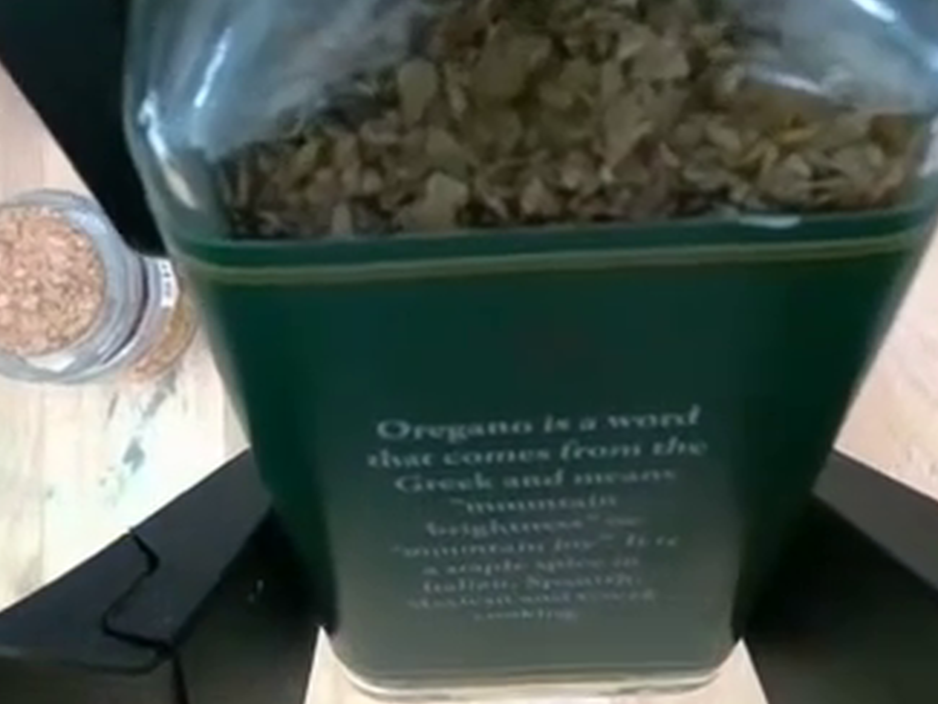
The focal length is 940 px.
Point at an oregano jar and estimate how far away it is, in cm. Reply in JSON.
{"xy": [558, 243], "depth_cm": 5.1}
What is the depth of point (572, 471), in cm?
6.6
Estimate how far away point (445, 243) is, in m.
0.051
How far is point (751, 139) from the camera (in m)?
0.047
